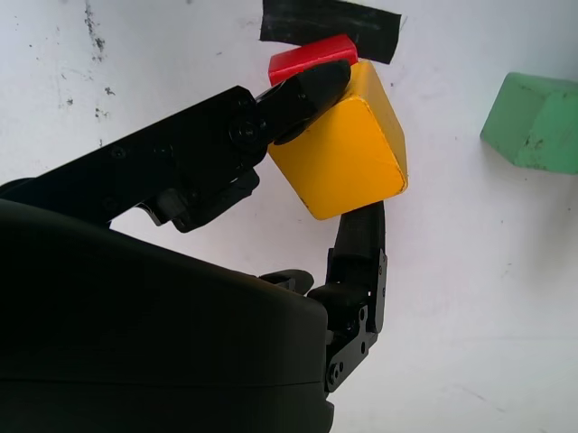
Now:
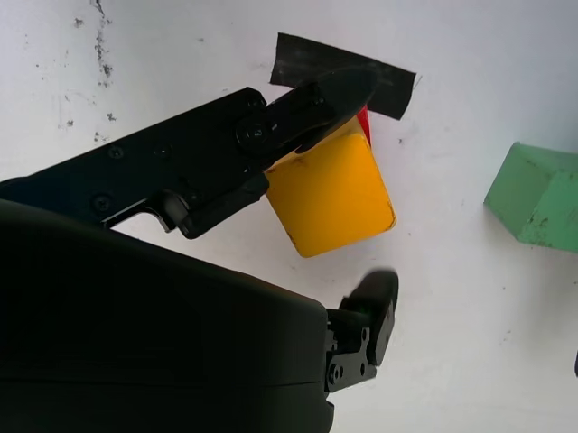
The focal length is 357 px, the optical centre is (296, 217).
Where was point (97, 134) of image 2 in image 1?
[97, 110]
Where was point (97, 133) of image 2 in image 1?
[97, 109]
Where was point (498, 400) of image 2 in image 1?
[506, 331]
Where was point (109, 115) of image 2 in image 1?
[107, 89]
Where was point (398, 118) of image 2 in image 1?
[388, 62]
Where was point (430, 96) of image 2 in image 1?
[417, 36]
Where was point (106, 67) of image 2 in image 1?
[98, 40]
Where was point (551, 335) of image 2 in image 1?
[552, 263]
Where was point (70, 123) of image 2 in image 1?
[70, 101]
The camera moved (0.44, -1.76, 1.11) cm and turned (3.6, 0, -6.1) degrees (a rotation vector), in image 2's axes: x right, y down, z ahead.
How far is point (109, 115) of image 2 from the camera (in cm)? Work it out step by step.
Match in image 1: (107, 89)
Lens distortion: small
Corrected for the turn = (107, 89) rotated by (-3.6, 0, 6.1) degrees = (124, 95)
Parallax in y = 95 - 115 = -20 px
Pixels from centre = 95 - 217 = -122 px
Depth = (focal length * move down - pixels from centre * move ahead) / parallax = (357 * (-1.76) - (-122) * 1.11) / (-20) = (-628.32 - (-135.42)) / (-20) = -492.9 / (-20) = 24.6 cm
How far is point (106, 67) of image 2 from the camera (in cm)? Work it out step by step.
Match in image 1: (98, 40)
Lens distortion: small
Corrected for the turn = (98, 40) rotated by (-3.6, 0, 6.1) degrees = (122, 48)
Parallax in y = 48 - 67 = -19 px
Pixels from centre = 48 - 217 = -169 px
Depth = (focal length * move down - pixels from centre * move ahead) / parallax = (357 * (-1.76) - (-169) * 1.11) / (-19) = (-628.32 - (-187.59)) / (-19) = -440.73 / (-19) = 23.2 cm
